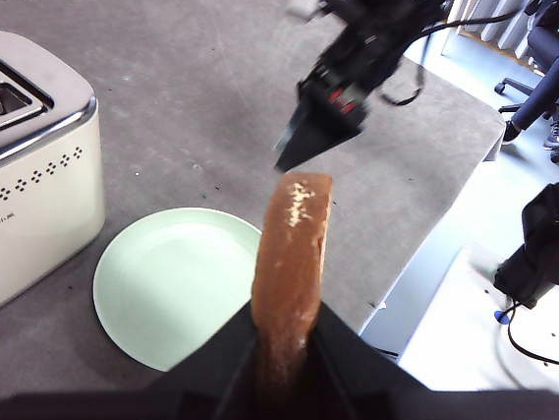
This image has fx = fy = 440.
**Question:** How much more remote from the camera is point column 244, row 99 than point column 83, row 303?
a: 25 inches b: 11 inches c: 55 inches
**Answer:** b

**Question:** Camera-to-point column 355, row 87 range?
a: 15 inches b: 10 inches
**Answer:** a

**Question:** Straight-line distance, point column 14, row 98 to point column 109, row 219?
a: 4 inches b: 7 inches
**Answer:** b

**Question:** point column 14, row 98 or point column 109, row 219 nearer to camera
a: point column 14, row 98 b: point column 109, row 219
**Answer:** a

**Question:** What is the direct line distance between point column 448, row 168 and point column 509, row 324?
a: 11 inches b: 6 inches
**Answer:** a

**Question:** For this image, determine the depth of point column 448, row 168.
a: 301 inches b: 139 inches c: 64 inches d: 29 inches
**Answer:** d

**Question:** What's the distance to point column 509, row 324 from the camera position?
a: 21 inches b: 5 inches c: 10 inches d: 46 inches
**Answer:** a

